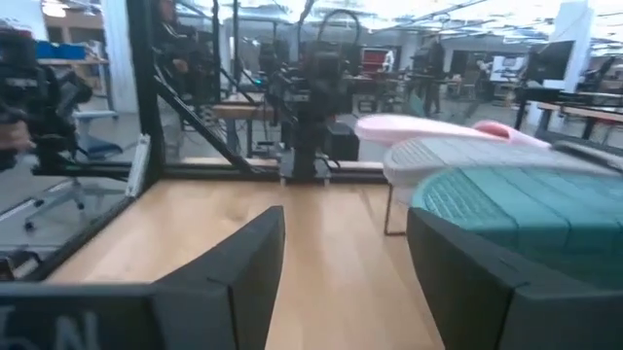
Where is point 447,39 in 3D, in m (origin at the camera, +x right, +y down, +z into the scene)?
(1.638, -1.675, 3.811)

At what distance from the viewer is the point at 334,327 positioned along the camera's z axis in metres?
0.365

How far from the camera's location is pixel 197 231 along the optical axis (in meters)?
0.543

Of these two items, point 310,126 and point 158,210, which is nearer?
point 158,210

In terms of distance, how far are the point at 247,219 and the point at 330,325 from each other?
0.945 feet

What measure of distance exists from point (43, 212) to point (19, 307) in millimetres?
2743

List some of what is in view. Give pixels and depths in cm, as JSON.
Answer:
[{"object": "teal slide", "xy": [526, 208], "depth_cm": 18.4}]

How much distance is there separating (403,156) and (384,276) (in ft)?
0.752

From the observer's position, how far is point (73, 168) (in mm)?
737

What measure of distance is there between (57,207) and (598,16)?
17.404ft

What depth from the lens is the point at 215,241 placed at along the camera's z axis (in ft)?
1.706

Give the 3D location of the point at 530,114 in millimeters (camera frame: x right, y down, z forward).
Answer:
(2633, -766, 3793)

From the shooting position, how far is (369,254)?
1.673ft

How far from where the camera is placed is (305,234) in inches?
21.97

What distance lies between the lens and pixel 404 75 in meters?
3.910

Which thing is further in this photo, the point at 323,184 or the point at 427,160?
the point at 323,184

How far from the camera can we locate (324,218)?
619 mm
